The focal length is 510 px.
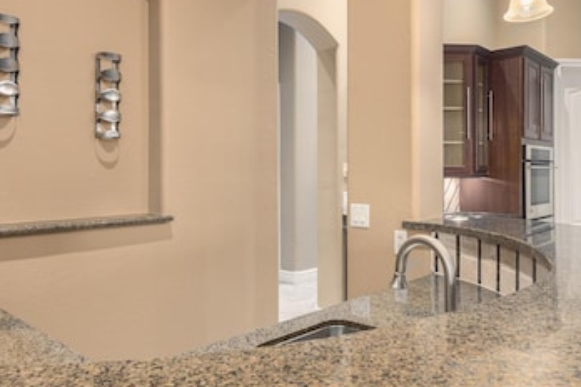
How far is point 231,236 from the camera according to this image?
9.13 ft

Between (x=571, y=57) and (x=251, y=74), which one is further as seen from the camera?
(x=571, y=57)

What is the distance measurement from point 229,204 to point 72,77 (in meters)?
0.96

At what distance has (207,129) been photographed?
2651 mm

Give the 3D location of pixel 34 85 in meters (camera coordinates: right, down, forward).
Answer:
(-1.04, -0.45, 2.20)

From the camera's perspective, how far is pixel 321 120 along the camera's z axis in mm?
4333

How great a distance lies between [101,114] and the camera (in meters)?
2.36

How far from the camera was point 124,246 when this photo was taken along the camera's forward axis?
7.84ft

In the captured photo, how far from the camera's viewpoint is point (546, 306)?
823mm

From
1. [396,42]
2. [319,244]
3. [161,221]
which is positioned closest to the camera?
[396,42]

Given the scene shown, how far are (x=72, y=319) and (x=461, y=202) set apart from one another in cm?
326

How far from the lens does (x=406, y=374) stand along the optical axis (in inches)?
22.8

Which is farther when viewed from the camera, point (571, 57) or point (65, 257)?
point (571, 57)

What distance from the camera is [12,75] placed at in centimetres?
213

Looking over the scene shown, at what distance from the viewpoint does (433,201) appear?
7.10ft

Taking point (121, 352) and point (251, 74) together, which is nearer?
point (121, 352)

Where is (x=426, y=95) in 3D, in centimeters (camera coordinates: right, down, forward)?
(58, -42, 209)

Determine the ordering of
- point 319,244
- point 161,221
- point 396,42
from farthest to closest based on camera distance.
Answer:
point 319,244 > point 161,221 > point 396,42

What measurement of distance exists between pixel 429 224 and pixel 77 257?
57.8 inches

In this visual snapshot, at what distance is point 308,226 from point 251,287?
3090mm

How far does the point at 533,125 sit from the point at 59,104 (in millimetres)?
3524

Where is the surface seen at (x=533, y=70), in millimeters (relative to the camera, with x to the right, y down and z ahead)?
(2071, -1045, 4086)

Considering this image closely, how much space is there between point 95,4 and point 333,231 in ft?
8.54
